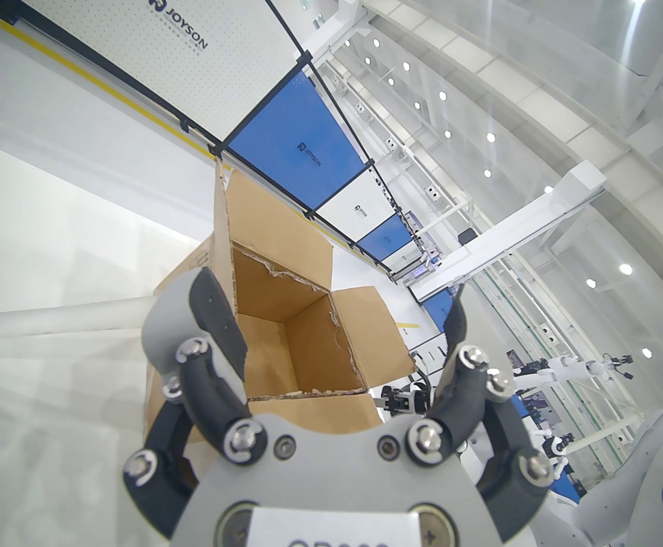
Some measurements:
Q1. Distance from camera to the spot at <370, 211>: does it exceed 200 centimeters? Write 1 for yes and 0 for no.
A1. 1

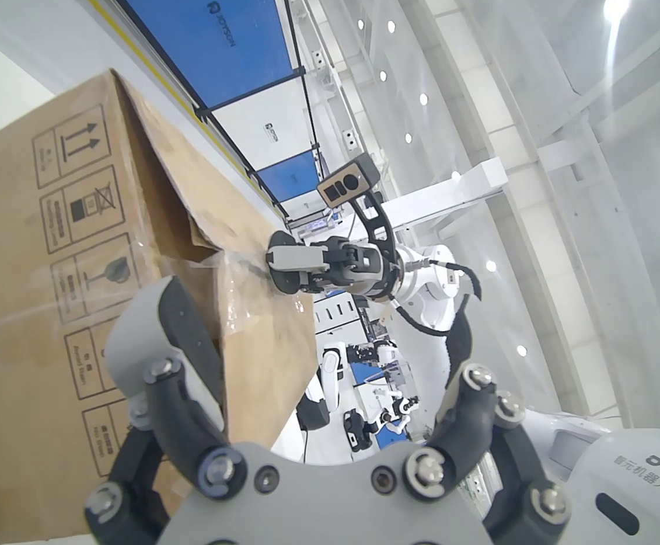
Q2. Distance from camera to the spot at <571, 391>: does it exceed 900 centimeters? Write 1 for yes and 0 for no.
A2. 0

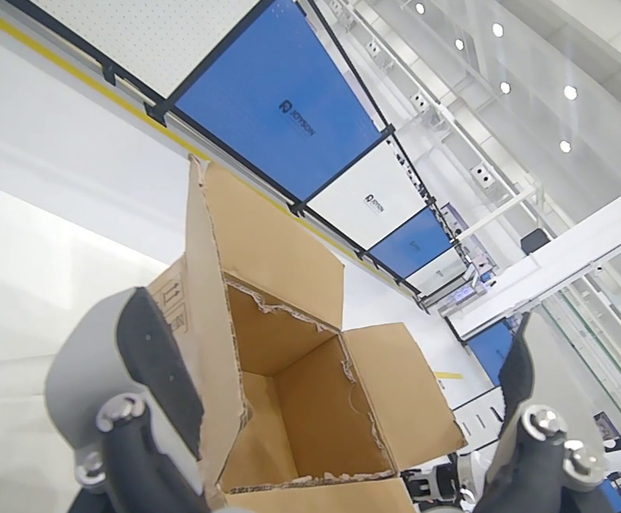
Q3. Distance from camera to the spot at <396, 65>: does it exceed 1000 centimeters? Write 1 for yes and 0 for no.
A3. 0

